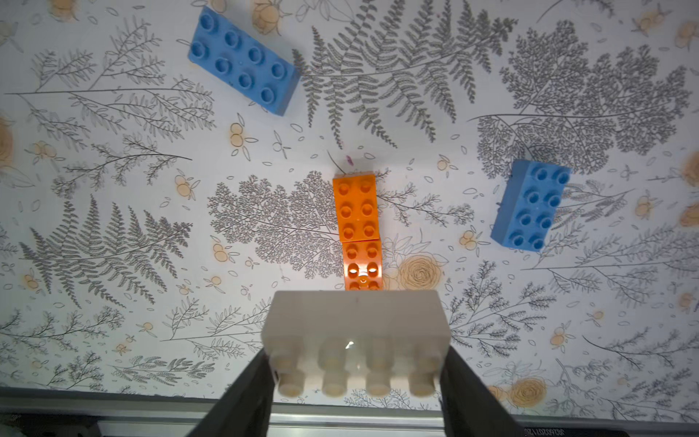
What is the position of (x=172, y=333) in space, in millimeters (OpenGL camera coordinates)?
(-178, -104, -240)

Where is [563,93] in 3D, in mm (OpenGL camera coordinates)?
(155, 87, -180)

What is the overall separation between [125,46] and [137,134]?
0.182 feet

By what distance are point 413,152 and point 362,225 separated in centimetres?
6.7

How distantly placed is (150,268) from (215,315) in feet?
0.228

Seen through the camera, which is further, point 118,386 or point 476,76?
point 118,386

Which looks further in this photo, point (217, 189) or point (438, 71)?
point (217, 189)

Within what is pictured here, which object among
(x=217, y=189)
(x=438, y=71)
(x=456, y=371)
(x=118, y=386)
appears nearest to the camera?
(x=456, y=371)

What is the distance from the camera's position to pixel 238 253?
0.711 ft

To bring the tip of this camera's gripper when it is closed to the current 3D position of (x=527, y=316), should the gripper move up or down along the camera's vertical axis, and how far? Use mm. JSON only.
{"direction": "down", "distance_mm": 35}

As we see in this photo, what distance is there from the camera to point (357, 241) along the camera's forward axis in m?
0.192

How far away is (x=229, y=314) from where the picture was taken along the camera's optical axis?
23.4 cm

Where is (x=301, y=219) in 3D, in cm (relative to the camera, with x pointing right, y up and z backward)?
(-4.3, 0.0, -20.8)

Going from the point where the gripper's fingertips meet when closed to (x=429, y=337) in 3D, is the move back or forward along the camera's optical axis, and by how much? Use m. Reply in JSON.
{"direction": "back", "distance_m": 0.019}

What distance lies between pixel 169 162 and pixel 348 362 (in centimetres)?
20.4

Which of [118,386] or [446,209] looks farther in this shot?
[118,386]

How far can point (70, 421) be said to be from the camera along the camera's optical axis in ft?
0.888

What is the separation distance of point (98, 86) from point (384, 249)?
0.247 meters

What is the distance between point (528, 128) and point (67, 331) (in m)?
0.450

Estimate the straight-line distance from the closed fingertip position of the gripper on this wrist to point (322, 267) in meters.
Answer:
0.128

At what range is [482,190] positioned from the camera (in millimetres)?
200

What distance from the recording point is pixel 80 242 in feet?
0.702

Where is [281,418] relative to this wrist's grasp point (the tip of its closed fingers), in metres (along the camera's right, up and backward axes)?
(-0.079, -0.152, -0.172)

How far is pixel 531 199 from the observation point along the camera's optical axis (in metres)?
0.181

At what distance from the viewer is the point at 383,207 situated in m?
0.204

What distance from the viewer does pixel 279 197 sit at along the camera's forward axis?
203mm

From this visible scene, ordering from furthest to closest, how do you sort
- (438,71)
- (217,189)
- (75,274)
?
(75,274), (217,189), (438,71)
